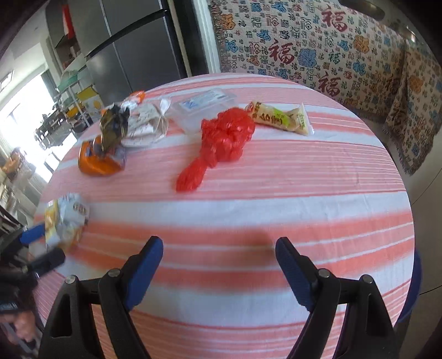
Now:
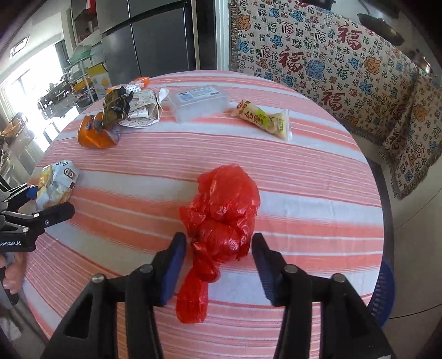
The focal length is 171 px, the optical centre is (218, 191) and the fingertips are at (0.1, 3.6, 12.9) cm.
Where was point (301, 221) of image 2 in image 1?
[343, 222]
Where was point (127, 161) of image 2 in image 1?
[138, 186]
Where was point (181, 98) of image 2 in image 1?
[186, 107]
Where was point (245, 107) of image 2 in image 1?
[258, 109]
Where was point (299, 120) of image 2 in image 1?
[312, 113]
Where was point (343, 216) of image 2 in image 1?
[377, 207]
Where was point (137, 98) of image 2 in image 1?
[137, 113]
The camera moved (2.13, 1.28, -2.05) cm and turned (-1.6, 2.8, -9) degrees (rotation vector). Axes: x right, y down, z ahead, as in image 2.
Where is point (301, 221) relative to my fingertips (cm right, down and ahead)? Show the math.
Same point in image 1: (343, 222)
Lens distortion: too large to triangulate
Estimated depth ≈ 15.2 cm
Right of the camera ≈ 8.1 cm
Down from the camera ≈ 3.0 cm
From the fingertips = (right, down, depth) - fingertips = (8.1, 3.0, 15.2) - (0.1, 3.6, 12.9) = (8.0, -0.6, 2.3) cm
Between the fingers? no
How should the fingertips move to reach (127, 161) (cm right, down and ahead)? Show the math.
Same point in image 1: (138, 186)
Lens distortion: too large to triangulate
Estimated depth ≈ 20.0 cm
Right of the camera ≈ -12.0 cm
Down from the camera ≈ -3.9 cm
From the fingertips = (right, down, depth) - fingertips = (-12.0, -3.9, 20.0) - (0.1, 3.6, 12.9) = (-12.1, -7.5, 7.1) cm
Between the fingers? no
